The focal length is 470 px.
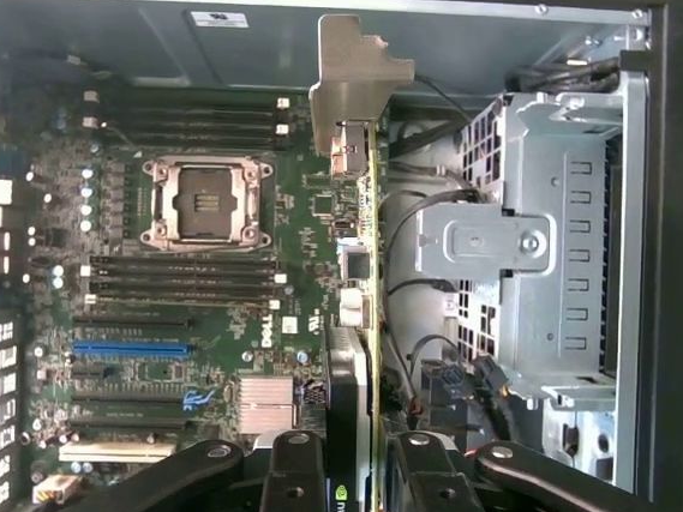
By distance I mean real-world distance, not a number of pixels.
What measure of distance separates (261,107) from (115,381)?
0.25 meters

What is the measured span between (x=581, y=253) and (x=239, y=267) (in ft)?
0.80

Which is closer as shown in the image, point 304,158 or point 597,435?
point 597,435

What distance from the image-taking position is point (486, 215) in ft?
1.00

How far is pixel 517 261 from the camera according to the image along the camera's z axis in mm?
305

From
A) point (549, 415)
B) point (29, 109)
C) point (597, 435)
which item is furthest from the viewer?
point (29, 109)

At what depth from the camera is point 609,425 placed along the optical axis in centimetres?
26.6

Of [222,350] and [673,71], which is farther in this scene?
[222,350]

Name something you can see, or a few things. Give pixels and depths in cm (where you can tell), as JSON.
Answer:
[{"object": "gpu", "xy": [347, 383]}, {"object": "cage", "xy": [546, 246], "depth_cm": 30.7}]

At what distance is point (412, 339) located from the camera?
1.273ft

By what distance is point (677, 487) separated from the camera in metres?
0.24

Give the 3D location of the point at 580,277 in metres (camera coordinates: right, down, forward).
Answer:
(0.154, 0.014, 0.307)

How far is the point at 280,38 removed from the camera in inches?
11.39

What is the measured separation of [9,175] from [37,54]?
9.9cm

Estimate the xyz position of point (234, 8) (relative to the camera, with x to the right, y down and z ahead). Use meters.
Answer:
(-0.058, -0.134, 0.255)

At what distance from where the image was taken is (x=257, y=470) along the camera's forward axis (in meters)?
0.10

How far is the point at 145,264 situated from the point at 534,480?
1.109 ft

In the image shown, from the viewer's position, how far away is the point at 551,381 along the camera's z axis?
282mm
